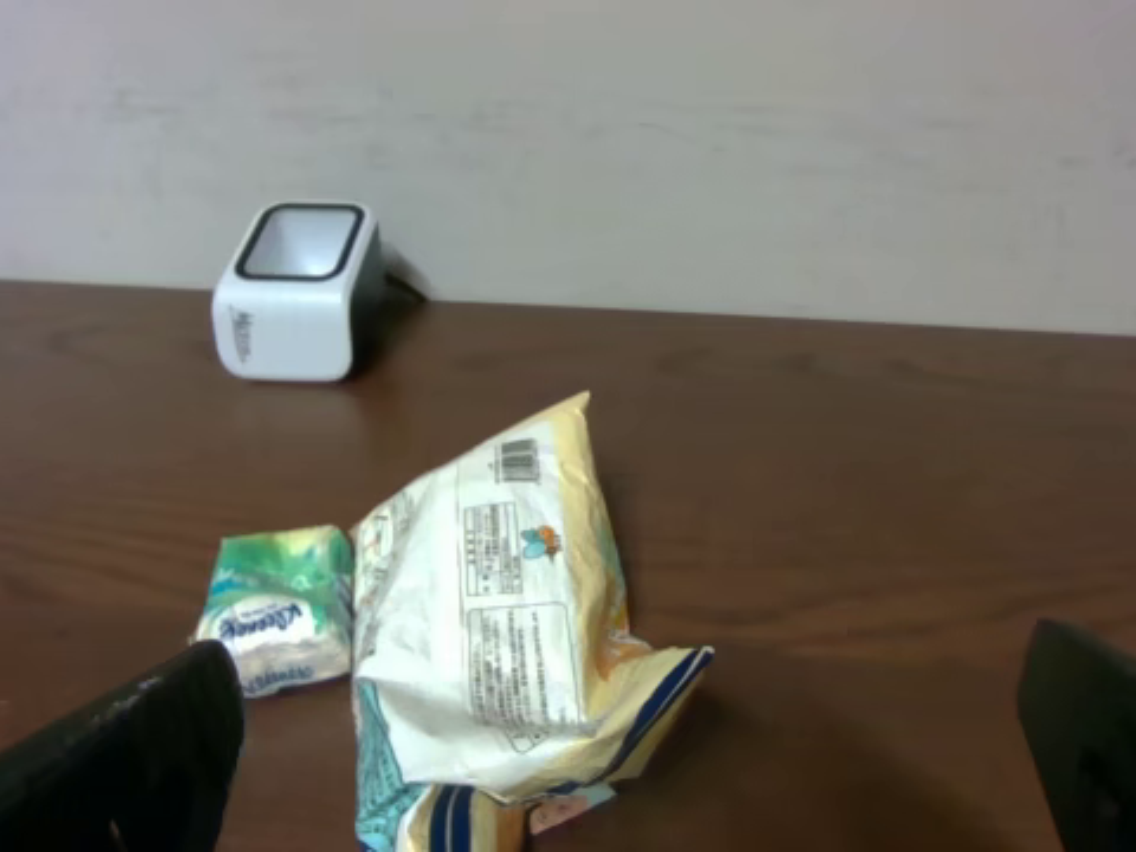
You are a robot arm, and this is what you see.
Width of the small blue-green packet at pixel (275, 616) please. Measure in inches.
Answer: Just about 2.0 inches.
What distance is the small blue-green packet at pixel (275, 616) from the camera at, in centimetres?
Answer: 27.6 centimetres or so.
